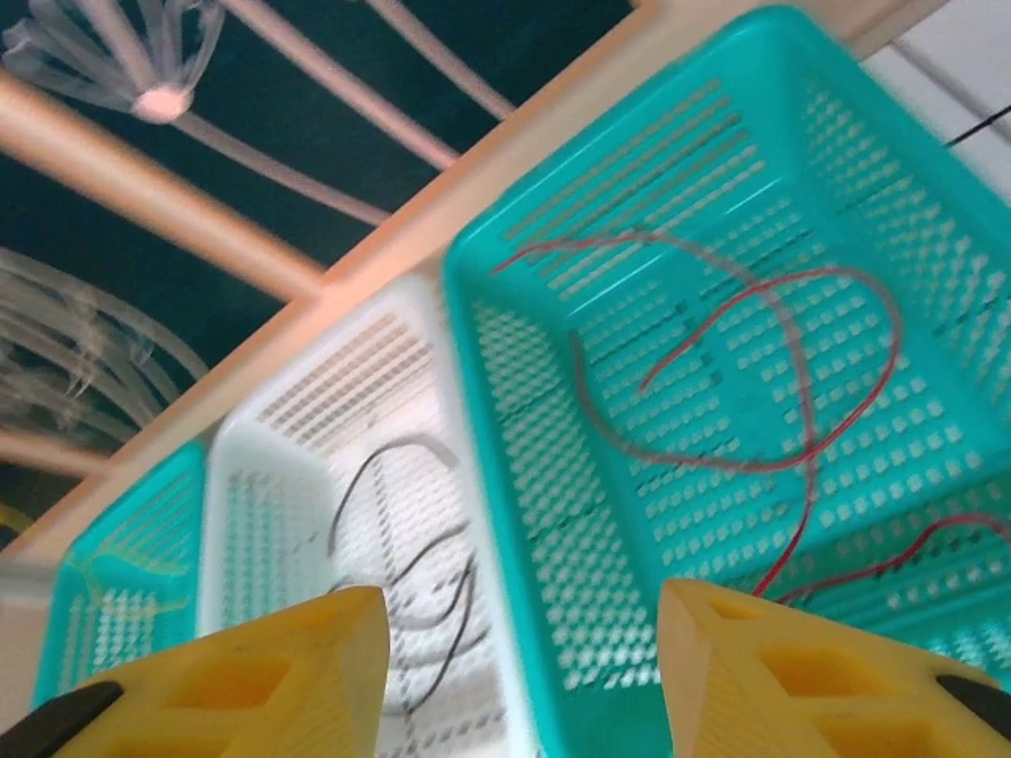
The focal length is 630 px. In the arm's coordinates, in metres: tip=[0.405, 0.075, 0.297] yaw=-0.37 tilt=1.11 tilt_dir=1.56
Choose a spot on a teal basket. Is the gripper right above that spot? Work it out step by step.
Teal basket: pixel (760, 150)
Where the gripper would land: (875, 700)
Gap right in the picture ≈ 0.030 m, ignoring height (the point only appears left of the landing spot because of the viewpoint)
Gap up in the picture ≈ 0.316 m
Picture right, in the arm's axes = (cos(yaw), sin(yaw)) = (cos(-0.37), sin(-0.37)) = (0.932, -0.362)
Picture up, in the arm's axes = (-sin(yaw), cos(yaw)) = (0.362, 0.932)
Move = gap right · picture right + gap up · picture up = 0.030 · (0.932, -0.362) + 0.316 · (0.362, 0.932) = (0.142, 0.284) m
Target = tip + move = (0.405, 0.075) + (0.142, 0.284) = (0.547, 0.359) m
Length of the move = √(0.142² + 0.284²) = 0.318 m
Lined up (within 0.02 m)? 0.318 ≥ 0.02, so no
